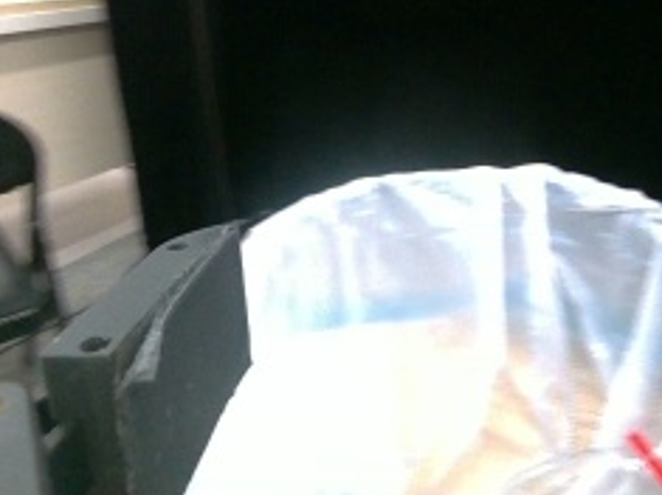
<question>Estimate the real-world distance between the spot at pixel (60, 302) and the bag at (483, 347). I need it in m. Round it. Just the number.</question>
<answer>0.94</answer>
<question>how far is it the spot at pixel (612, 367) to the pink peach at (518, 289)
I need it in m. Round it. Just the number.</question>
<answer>Not in frame</answer>
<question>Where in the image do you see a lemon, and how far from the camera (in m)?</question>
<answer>Not in this picture</answer>
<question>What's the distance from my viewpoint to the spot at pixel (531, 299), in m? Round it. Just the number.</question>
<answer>0.34</answer>
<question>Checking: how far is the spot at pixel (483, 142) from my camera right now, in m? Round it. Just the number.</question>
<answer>1.36</answer>
